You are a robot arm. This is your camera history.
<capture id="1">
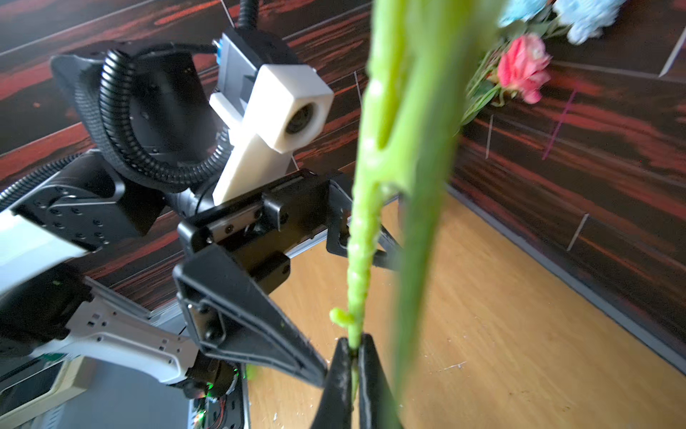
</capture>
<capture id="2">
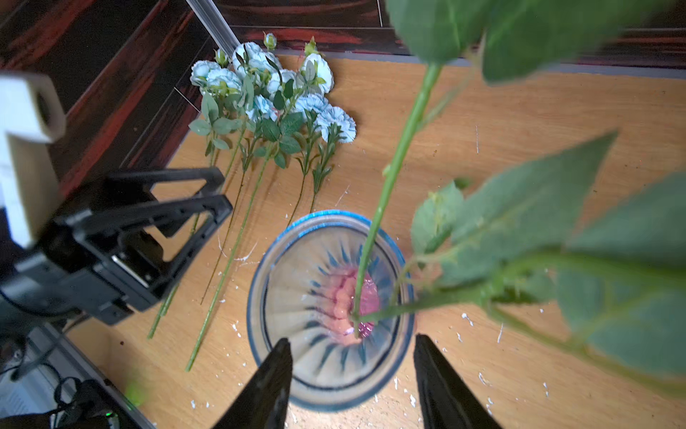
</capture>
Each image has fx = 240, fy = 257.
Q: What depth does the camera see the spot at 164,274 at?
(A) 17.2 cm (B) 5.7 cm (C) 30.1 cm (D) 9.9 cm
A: A
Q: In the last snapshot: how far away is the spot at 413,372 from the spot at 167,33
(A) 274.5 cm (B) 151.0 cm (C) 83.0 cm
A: C
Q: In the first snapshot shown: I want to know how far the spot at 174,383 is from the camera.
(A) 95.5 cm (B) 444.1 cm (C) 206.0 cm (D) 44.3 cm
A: D
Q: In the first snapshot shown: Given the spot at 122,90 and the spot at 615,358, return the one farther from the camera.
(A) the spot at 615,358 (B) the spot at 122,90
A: A
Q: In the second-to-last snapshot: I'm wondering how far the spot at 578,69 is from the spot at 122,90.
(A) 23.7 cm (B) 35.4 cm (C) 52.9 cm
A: C
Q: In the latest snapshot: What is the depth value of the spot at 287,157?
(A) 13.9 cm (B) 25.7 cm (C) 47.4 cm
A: C
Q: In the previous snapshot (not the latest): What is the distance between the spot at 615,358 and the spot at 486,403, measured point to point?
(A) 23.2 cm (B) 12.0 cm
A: A
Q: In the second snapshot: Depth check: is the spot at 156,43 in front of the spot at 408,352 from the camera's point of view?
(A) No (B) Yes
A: A
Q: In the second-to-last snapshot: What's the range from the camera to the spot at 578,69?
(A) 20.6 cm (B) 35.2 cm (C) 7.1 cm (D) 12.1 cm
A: B
